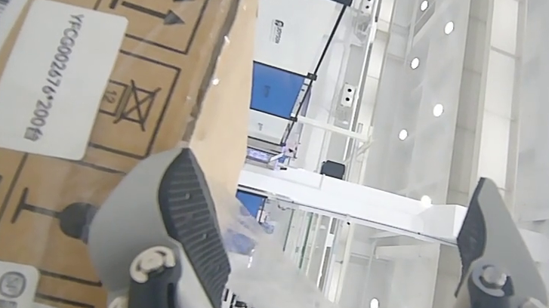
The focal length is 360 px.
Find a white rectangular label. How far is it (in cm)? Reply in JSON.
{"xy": [50, 90], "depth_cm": 10.2}
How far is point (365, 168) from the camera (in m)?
6.949
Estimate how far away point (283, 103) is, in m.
4.814
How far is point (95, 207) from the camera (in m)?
0.099
